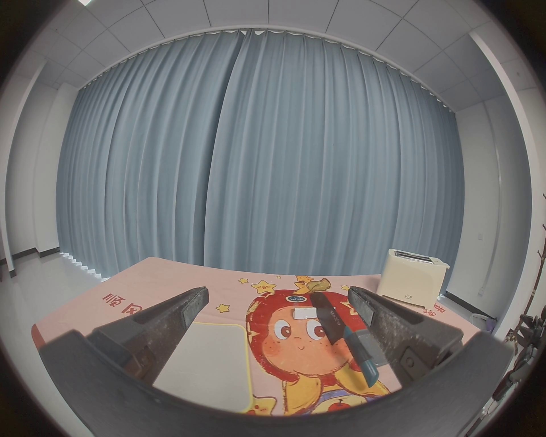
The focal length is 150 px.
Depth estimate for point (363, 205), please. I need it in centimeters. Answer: 108.9 centimeters
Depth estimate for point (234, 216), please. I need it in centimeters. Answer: 104.4 centimeters
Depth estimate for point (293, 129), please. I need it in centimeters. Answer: 99.4 centimeters
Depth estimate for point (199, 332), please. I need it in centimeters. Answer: 25.1 centimeters
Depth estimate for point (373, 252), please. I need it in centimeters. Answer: 114.0 centimeters
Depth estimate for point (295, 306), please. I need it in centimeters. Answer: 39.1 centimeters
